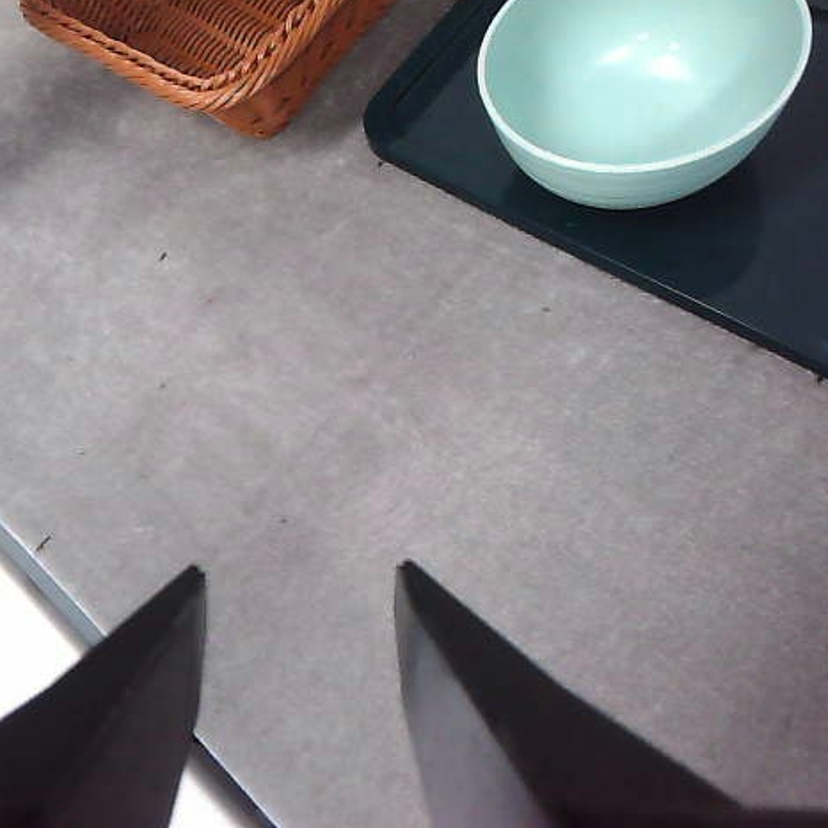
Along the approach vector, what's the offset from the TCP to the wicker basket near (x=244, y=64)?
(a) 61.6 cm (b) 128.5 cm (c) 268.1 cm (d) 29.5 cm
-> d
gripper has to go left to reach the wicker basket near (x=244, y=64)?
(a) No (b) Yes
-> b
